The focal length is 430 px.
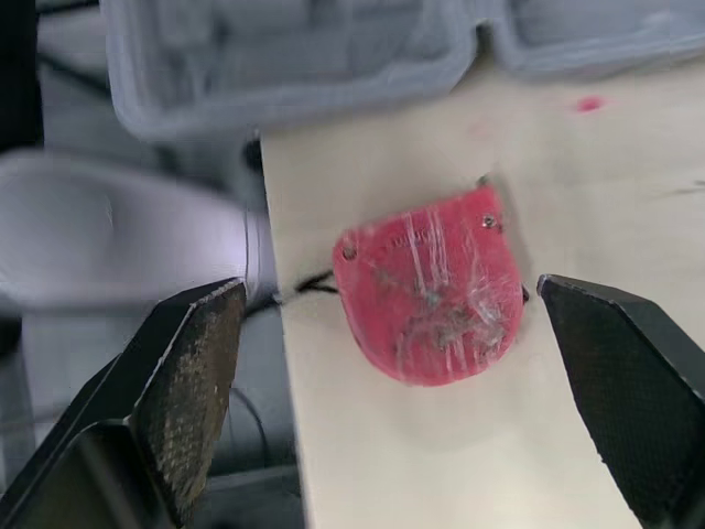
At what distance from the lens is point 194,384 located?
70 mm

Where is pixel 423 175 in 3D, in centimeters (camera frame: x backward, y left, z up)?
(-15.4, -2.5, 3.2)

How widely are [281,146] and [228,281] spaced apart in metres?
0.074

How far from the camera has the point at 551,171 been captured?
0.506 feet

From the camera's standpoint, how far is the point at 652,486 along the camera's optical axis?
0.063 meters

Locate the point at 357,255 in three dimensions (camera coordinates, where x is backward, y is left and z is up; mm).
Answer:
(-139, -1, 3)

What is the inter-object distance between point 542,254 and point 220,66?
0.427 ft

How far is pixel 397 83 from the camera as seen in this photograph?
5.75 inches

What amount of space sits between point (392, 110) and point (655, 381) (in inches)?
4.84

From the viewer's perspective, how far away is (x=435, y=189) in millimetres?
153

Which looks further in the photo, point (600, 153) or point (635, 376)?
point (600, 153)

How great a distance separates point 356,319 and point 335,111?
0.229 ft

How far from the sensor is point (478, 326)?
13.3 centimetres

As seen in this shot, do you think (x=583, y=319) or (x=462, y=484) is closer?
(x=583, y=319)

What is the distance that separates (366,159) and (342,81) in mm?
28

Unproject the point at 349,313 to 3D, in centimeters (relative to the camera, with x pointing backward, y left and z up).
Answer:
(-13.7, 0.1, -1.5)

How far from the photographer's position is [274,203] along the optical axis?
15.5 centimetres

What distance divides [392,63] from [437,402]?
0.384 ft

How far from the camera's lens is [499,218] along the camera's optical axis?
0.140m

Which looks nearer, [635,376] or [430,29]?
[635,376]

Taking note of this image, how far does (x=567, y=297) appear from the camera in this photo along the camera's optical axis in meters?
0.090
